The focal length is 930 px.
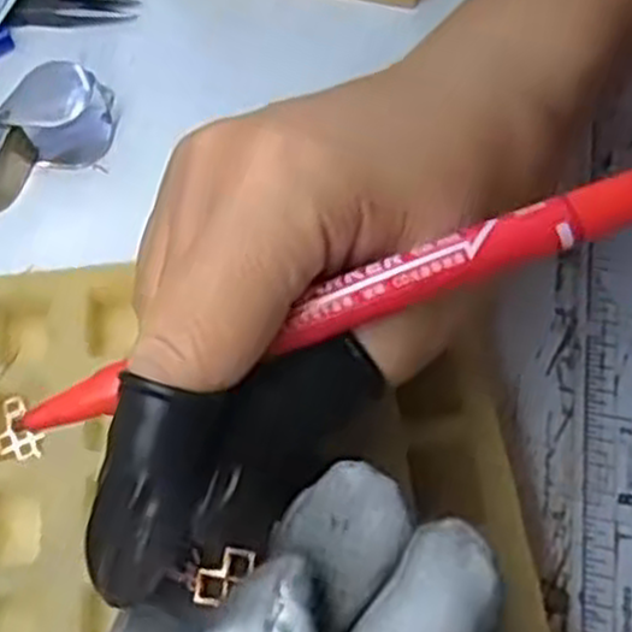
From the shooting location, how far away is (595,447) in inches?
9.67

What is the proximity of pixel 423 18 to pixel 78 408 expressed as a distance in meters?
0.193

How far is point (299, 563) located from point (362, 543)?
0.013m

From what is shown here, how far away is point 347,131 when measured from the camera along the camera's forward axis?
172 mm

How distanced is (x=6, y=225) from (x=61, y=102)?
0.145ft

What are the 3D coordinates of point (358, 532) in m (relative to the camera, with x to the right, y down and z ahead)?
(0.007, 0.037, 0.172)

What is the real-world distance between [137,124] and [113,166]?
17 millimetres

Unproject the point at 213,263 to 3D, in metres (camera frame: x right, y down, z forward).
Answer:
(-0.017, -0.009, 0.157)

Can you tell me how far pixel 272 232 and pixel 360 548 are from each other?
0.188 ft

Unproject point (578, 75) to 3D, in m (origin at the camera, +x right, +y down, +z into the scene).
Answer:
(0.058, -0.054, 0.210)

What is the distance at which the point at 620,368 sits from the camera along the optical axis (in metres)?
0.254

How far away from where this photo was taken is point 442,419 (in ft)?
0.763

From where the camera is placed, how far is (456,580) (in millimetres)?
164

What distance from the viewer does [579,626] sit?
22.9 cm

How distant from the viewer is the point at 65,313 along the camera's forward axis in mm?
247

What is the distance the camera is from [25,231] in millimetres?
279

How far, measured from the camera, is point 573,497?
24.1cm
